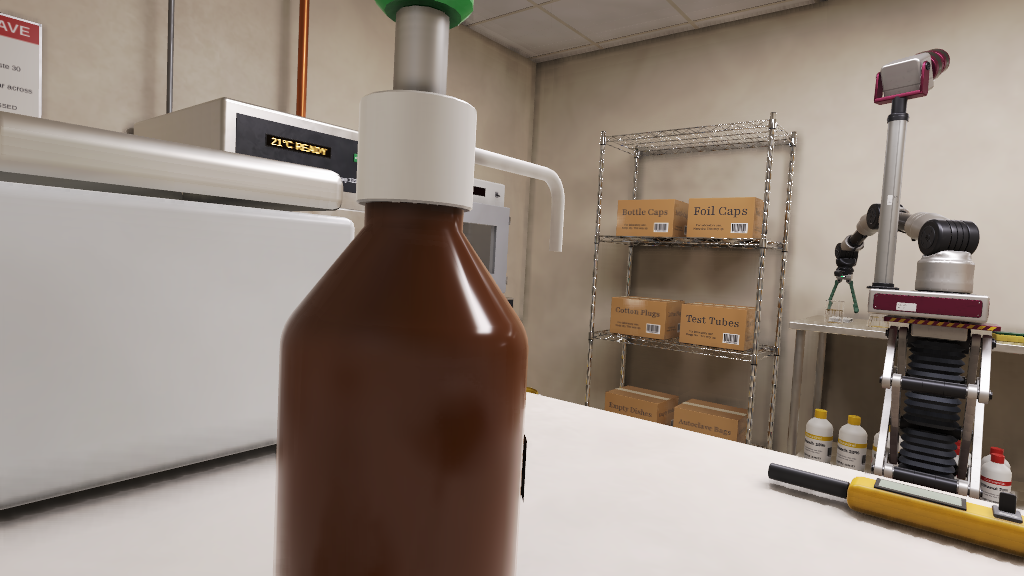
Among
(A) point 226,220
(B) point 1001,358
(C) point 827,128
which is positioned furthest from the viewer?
(C) point 827,128

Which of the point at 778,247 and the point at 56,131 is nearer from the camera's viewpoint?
the point at 56,131

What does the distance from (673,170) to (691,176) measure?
0.385 feet

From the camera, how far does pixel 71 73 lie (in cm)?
187.5

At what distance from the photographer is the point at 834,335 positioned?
2758 millimetres

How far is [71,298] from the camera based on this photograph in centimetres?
36.7

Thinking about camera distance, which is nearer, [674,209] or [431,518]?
[431,518]

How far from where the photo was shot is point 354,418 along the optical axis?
203 mm

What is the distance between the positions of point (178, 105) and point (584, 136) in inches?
91.38

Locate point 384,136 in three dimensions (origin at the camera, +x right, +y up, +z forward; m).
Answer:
(-0.052, 0.062, 0.227)

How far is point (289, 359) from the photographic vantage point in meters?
0.219

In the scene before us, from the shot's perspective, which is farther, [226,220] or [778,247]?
[778,247]

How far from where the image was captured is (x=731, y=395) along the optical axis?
3069 millimetres

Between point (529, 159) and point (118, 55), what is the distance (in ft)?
8.004

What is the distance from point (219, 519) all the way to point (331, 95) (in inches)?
102.21

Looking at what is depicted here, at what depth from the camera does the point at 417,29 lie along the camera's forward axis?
0.237 m

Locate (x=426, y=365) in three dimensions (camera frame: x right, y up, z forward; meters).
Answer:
(-0.031, -0.028, 0.204)

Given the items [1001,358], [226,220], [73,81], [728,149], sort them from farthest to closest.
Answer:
[728,149] > [1001,358] > [73,81] > [226,220]

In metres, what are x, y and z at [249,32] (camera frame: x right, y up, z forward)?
(-1.095, 1.066, 2.324)

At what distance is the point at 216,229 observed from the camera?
1.428ft

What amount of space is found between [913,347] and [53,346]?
214.9 cm

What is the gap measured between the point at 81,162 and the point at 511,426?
1.152 ft

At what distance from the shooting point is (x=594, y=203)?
3.591 metres
